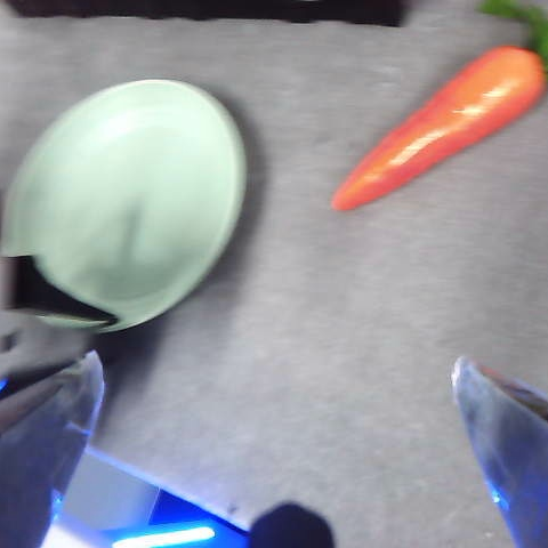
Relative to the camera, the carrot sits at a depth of 30.9 centimetres.
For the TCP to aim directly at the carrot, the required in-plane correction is 9.8 centimetres to the right and 4.9 centimetres up.
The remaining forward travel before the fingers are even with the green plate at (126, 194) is 29.0 centimetres.
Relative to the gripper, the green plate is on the left.
